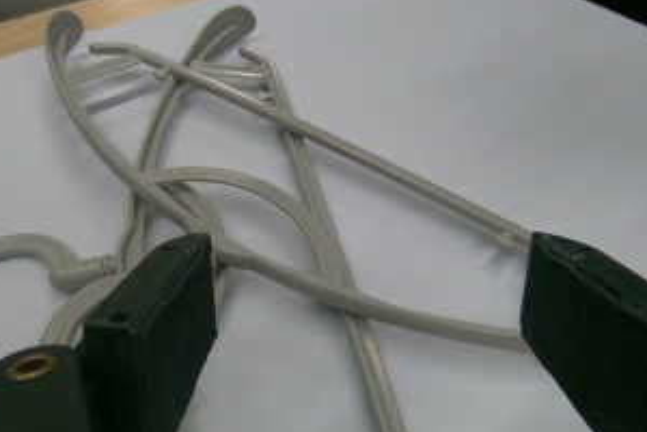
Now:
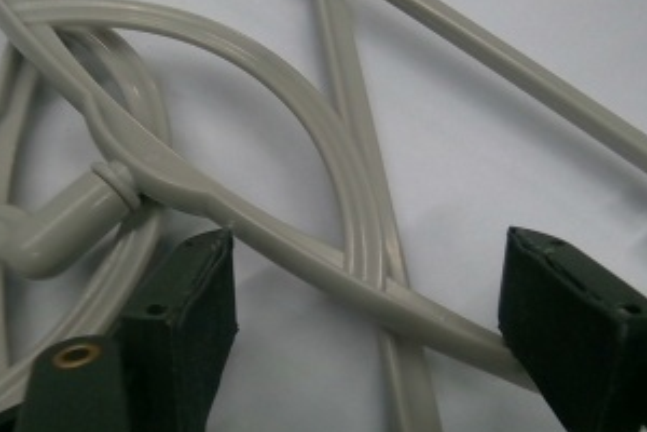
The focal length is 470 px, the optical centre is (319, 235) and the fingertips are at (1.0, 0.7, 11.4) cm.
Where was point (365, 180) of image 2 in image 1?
[328, 242]
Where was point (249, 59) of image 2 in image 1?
[259, 189]
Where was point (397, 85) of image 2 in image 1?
[342, 194]
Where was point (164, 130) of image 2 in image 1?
[220, 230]
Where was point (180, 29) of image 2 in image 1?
[220, 177]
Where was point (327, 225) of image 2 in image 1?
[311, 266]
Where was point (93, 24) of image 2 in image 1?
[175, 181]
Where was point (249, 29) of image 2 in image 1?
[257, 173]
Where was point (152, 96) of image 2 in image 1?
[209, 212]
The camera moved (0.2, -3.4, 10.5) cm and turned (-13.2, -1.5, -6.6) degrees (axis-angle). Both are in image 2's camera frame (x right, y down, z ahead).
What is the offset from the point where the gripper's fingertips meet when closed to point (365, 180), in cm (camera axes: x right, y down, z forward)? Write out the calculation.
In image 1: (328, 242)
Lens distortion: small
With the camera's turn undone = (328, 242) rotated by (13.2, 1.5, 6.6) degrees = (346, 134)
Disparity in y = 134 - 180 = -46 px
Pixels from centre = 134 - 235 = -101 px
Depth = (focal length * move down - pixels from centre * move ahead) / disparity = (470 * (-3.4) - (-101) * 10.5) / (-46) = (-1598 - (-1060.5)) / (-46) = -537.5 / (-46) = 11.7 cm
Right of the camera = (x - centre x) * depth / focal length = (365 - 319) * 11.7 / 470 = 1.1 cm
Down from the camera = (y - centre y) * depth / focal length = (180 - 235) * 11.7 / 470 = -1.4 cm
Offset = (right, down, depth) - fingertips = (1.1, -1.4, 11.7) - (1.0, 0.7, 11.4) = (0.1, -2.1, 0.3) cm
Would the fingertips close on that exact spot? no
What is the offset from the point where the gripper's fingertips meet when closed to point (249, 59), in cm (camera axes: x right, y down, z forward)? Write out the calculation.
In image 1: (259, 189)
Lens distortion: small, but the parallax is too slight for a reliable depth
Depth ≈ 12.8 cm
Right of the camera = (x - centre x) * depth / focal length = (249 - 319) * 12.8 / 470 = -1.9 cm
Down from the camera = (y - centre y) * depth / focal length = (59 - 235) * 12.8 / 470 = -4.8 cm
Offset = (right, down, depth) - fingertips = (-1.9, -4.8, 12.8) - (1.0, 0.7, 11.4) = (-2.9, -5.5, 1.4) cm
Would the fingertips close on that exact spot? no
